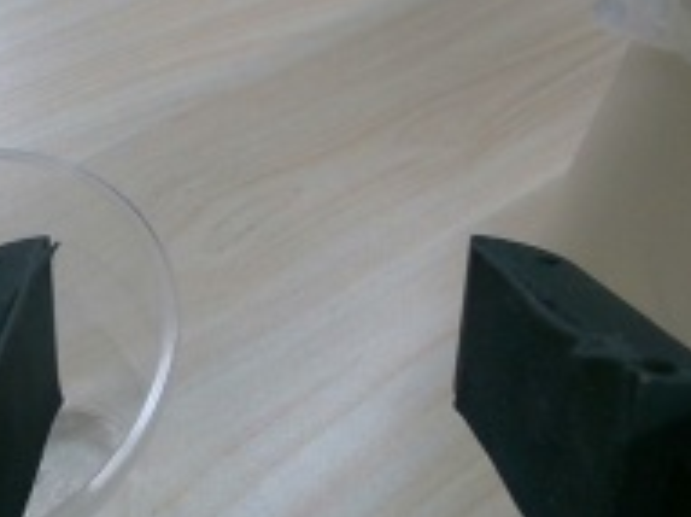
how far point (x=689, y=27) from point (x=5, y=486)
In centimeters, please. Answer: 12.1
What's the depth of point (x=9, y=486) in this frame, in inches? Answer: 3.0
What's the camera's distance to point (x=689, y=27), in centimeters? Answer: 13.4
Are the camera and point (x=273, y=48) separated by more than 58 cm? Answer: No
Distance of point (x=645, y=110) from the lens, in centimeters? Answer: 15.7
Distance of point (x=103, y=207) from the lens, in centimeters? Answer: 23.6
